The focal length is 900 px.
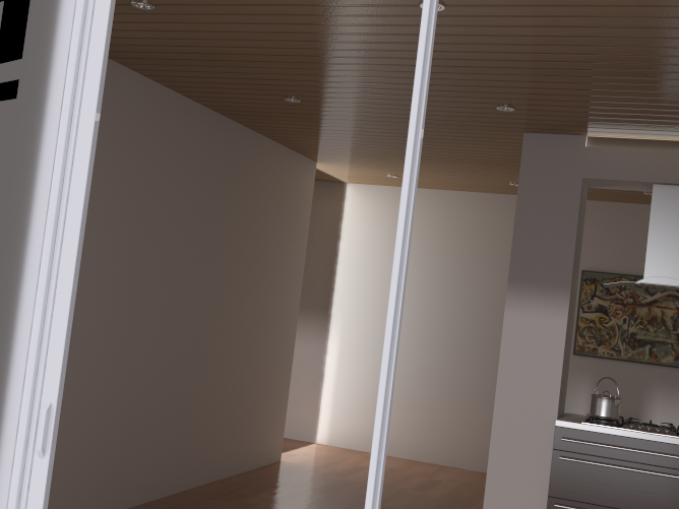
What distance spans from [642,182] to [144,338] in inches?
130

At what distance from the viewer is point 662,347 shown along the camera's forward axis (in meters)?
8.14

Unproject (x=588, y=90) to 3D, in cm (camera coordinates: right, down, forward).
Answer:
(128, -84, 461)

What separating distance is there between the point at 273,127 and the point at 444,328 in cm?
313

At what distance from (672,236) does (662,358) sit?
117 inches

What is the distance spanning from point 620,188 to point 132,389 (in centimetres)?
342

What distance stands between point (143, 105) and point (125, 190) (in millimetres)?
546

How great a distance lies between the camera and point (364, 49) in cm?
436

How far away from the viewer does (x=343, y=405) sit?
9176 millimetres

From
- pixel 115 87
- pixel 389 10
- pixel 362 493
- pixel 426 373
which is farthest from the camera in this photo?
pixel 426 373

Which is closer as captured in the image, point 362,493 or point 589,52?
point 589,52

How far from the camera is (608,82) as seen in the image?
174 inches

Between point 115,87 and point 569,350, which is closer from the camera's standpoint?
point 115,87

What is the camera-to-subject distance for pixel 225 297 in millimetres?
6783

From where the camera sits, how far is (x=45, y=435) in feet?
9.21

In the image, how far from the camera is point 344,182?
30.7 ft

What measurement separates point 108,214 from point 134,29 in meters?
1.24

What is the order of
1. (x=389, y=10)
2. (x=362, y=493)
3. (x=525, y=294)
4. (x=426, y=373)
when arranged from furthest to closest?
(x=426, y=373) → (x=362, y=493) → (x=525, y=294) → (x=389, y=10)

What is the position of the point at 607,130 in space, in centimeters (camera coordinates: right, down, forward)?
(164, -76, 546)

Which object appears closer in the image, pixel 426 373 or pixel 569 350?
pixel 569 350

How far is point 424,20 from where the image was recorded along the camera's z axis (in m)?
2.50

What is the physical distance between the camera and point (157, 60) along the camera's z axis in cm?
510

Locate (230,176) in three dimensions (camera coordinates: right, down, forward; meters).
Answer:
(-0.80, -0.58, 6.68)
